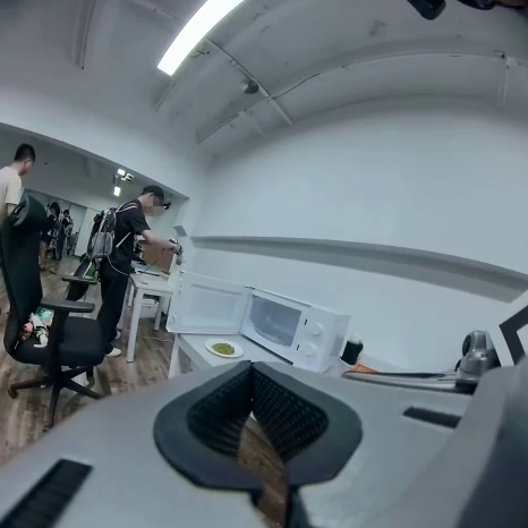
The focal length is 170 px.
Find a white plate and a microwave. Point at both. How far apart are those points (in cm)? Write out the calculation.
White plate: pixel (211, 342), depth ≈ 65.0 cm
Microwave: pixel (306, 334), depth ≈ 59.1 cm
Difference across the image ≈ 36.3 cm
Depth difference = 65.0 - 59.1 = 5.9 cm
Total distance = √(difference across the image² + depth difference²) = √(36.3² + 5.9²) = 36.8 cm
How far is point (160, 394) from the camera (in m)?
0.067
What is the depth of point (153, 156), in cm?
209.4
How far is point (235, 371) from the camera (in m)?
0.095
